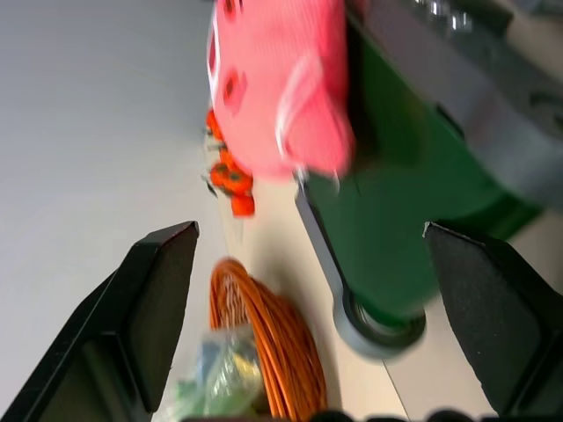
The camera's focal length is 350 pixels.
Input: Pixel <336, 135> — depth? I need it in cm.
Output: 9 centimetres.
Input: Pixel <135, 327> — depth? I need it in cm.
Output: 6 centimetres.
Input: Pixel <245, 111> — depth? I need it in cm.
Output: 11 centimetres.
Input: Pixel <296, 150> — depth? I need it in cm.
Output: 9 centimetres.
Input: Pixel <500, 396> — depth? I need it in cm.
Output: 7 centimetres.
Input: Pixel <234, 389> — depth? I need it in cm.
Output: 28 centimetres.
